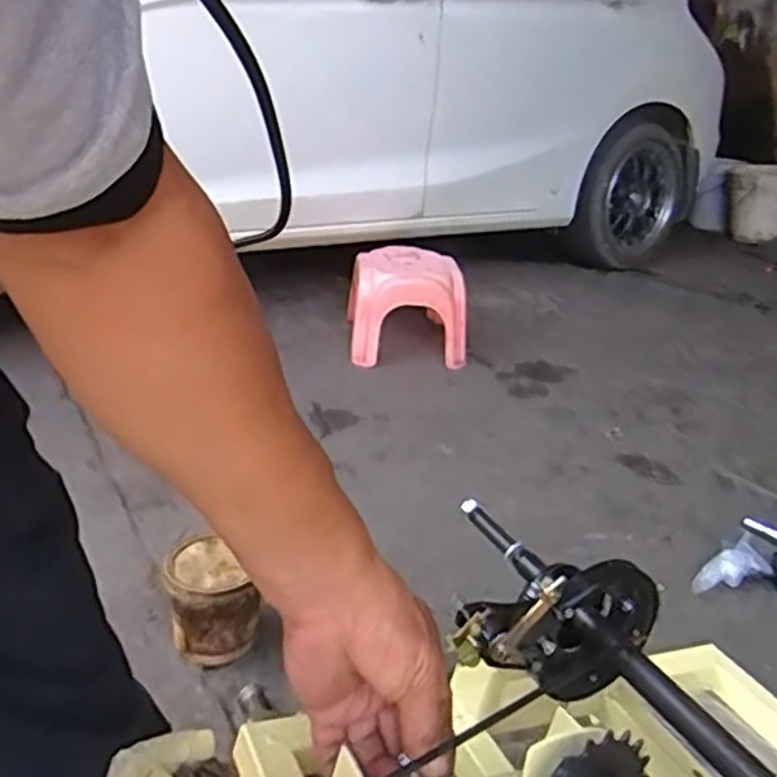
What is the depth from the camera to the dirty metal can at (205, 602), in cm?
97.4
